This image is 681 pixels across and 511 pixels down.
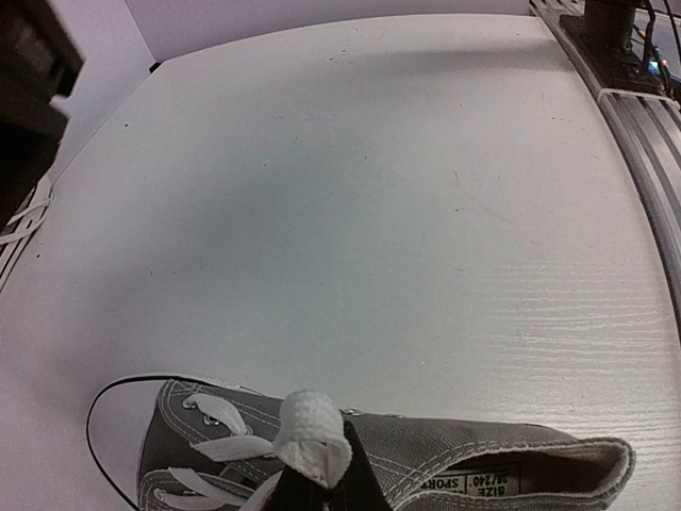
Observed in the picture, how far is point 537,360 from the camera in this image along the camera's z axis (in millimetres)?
163

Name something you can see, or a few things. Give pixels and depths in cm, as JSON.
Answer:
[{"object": "grey canvas sneaker", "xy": [458, 458], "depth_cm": 9.8}]

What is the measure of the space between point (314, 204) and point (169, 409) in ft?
0.571

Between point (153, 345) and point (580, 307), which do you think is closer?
point (580, 307)

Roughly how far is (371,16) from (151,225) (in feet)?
1.603

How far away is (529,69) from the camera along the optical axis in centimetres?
32.3

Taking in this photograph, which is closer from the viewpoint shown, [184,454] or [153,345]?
[184,454]

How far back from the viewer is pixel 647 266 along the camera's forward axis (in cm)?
17.2

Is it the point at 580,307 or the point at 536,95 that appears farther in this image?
the point at 536,95

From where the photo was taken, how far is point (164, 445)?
0.135m

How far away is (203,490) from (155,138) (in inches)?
16.31

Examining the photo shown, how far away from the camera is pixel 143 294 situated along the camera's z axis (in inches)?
10.08

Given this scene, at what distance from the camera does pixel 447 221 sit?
0.231m

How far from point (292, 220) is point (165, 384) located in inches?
5.77

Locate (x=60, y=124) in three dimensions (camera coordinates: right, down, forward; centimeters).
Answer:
(-8.3, -3.8, 8.5)

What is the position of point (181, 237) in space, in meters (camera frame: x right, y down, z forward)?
(-0.124, -0.009, 0.283)

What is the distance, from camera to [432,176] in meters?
0.258

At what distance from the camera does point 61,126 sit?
0.283 feet
